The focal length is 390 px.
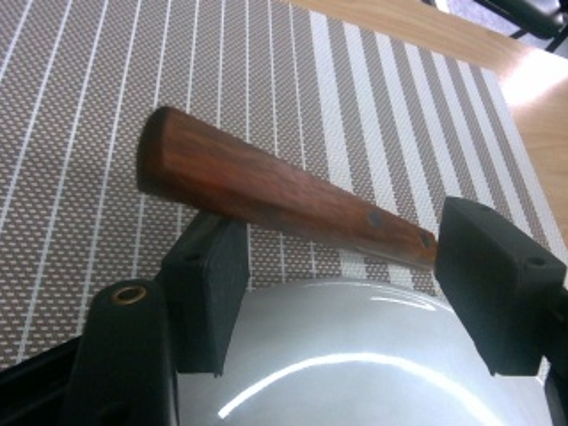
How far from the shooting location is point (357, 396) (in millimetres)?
109

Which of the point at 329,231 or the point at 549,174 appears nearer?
the point at 329,231

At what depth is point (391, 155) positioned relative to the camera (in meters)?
0.195

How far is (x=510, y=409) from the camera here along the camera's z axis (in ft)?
0.422

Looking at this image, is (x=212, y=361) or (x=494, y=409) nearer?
(x=212, y=361)

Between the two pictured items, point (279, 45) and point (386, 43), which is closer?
point (279, 45)

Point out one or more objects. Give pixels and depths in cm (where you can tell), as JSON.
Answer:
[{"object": "brown wooden handle", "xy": [270, 190]}, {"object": "striped placemat", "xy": [66, 114], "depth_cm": 14.6}, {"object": "white plate", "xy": [350, 354]}]

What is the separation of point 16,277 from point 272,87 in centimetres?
12.9

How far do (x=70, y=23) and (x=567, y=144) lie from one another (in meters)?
0.314

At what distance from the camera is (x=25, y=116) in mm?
140

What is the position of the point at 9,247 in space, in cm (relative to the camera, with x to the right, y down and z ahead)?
(-8.2, 1.0, 12.0)

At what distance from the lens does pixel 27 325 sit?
0.368 feet

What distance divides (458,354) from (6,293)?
0.143 metres

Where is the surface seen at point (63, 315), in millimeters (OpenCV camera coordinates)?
(-64, 30, 116)

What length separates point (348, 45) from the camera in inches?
8.89

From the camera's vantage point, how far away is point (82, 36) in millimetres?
164

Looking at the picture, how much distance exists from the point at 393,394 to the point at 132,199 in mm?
108

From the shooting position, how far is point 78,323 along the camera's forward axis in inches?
4.58
